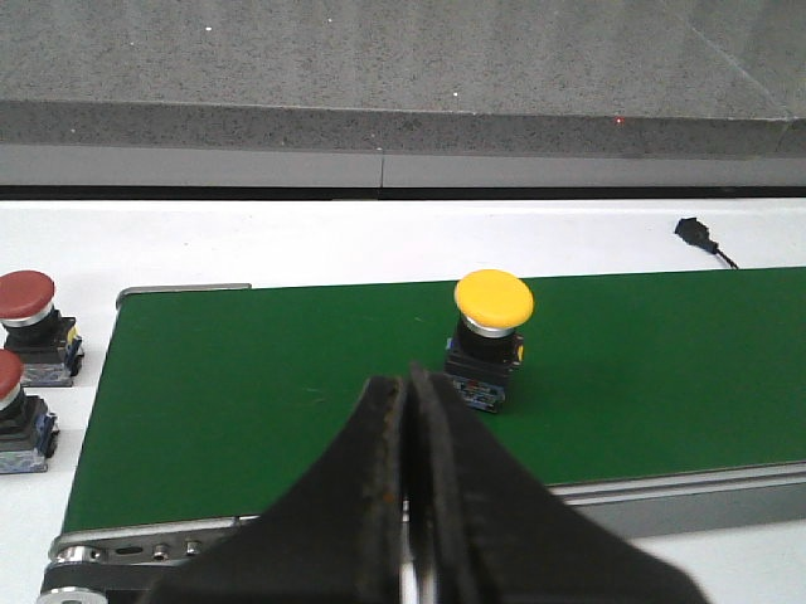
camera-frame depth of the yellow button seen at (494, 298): 29.6 cm.
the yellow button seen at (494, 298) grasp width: 3.8 cm.
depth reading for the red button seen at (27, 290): 36.3 cm.
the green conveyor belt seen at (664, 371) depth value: 36.6 cm.
